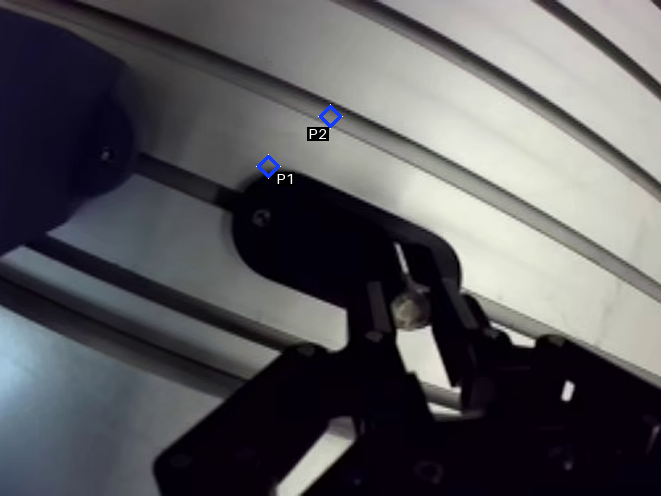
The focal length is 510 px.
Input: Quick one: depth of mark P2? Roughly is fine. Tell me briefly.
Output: It's roughly 8 inches from the lens.
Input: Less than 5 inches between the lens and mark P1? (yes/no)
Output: No.
